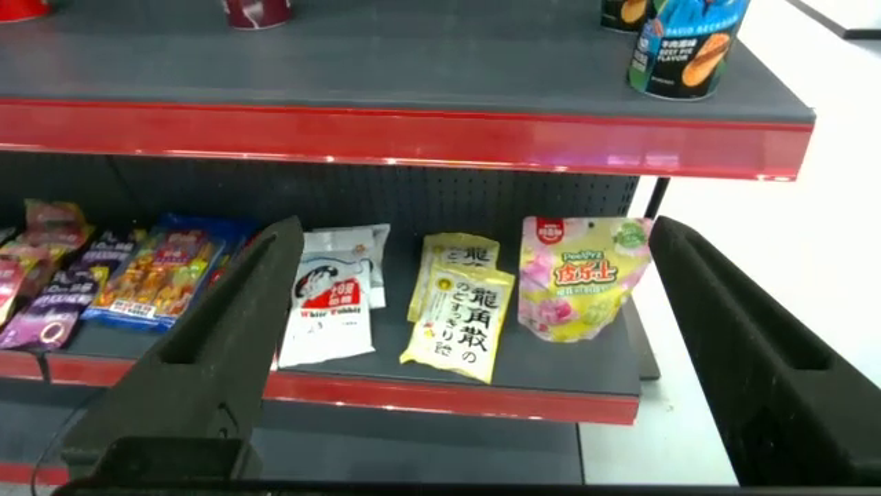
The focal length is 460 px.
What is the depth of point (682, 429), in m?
1.114
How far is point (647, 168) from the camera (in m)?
0.334
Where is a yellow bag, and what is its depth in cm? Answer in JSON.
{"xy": [457, 329], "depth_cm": 67.9}
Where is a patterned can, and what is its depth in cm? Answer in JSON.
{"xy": [690, 29], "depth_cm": 30.4}
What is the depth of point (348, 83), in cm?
36.3
